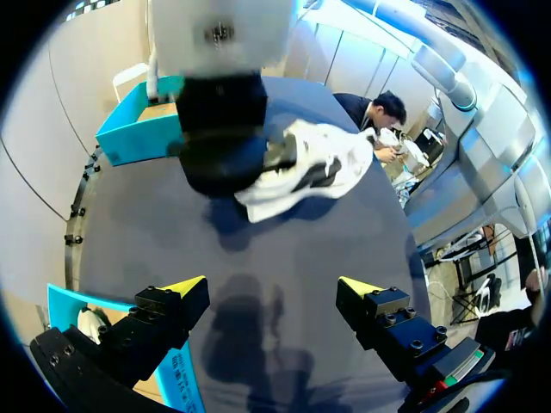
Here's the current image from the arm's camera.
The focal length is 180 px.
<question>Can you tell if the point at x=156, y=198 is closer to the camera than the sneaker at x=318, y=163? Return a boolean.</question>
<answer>False</answer>
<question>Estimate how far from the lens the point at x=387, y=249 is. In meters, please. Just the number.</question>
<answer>0.412</answer>
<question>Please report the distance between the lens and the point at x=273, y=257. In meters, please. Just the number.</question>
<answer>0.366</answer>
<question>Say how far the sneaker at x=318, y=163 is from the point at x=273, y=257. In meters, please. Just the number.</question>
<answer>0.214</answer>
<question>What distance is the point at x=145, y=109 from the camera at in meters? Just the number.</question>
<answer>0.565</answer>
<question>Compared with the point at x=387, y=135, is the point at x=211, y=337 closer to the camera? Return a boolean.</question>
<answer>True</answer>
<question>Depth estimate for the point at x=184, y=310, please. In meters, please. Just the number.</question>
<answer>0.074</answer>
